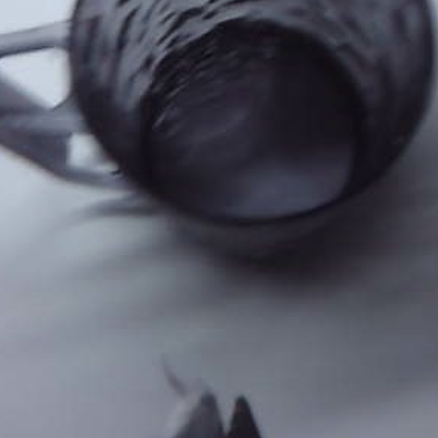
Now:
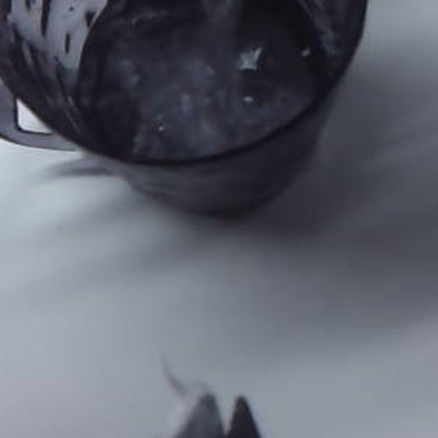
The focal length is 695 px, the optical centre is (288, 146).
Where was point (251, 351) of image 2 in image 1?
[279, 399]
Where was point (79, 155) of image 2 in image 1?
[125, 195]
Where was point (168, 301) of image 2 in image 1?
[200, 345]
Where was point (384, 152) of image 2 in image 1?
[418, 208]
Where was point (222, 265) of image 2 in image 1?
[254, 311]
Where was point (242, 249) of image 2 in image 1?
[274, 297]
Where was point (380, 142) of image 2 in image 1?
[413, 198]
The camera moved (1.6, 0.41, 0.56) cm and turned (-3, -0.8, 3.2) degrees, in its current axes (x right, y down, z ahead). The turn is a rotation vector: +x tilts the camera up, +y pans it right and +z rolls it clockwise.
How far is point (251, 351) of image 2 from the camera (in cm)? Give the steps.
Match in image 1: (279, 399)
Lens distortion: small
With the camera's turn undone = (279, 399) rotated by (3, 0.8, -3.2) degrees = (302, 358)
Shift in x = 302 - 251 = 51 px
Pixels from centre = 302 - 288 = 14 px
Depth = (focal length · move right - pixels from centre · move ahead) / shift = (695 · 1.6 - 14 · 0.56) / 51 = (1112 - 7.84) / 51 = 1104.16 / 51 = 21.7 cm
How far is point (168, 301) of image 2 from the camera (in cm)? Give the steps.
Match in image 1: (200, 345)
Lens distortion: small
With the camera's turn undone = (200, 345) rotated by (3, 0.8, -3.2) degrees = (221, 310)
Shift in x = 221 - 168 = 53 px
Pixels from centre = 221 - 288 = -67 px
Depth = (focal length · move right - pixels from centre · move ahead) / shift = (695 · 1.6 - (-67) · 0.56) / 53 = (1112 - (-37.52)) / 53 = 1149.52 / 53 = 21.7 cm
